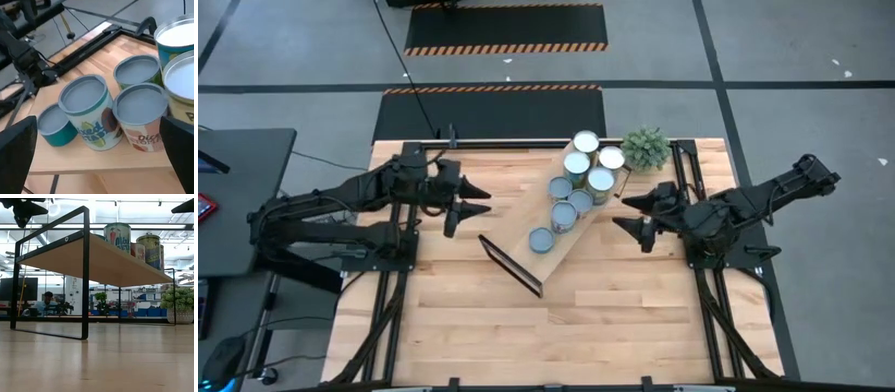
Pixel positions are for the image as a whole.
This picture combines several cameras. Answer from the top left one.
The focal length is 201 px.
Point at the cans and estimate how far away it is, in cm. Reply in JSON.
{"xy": [84, 112], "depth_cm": 23.0}
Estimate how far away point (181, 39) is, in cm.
22.9
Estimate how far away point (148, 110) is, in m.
0.226
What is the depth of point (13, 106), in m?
0.713
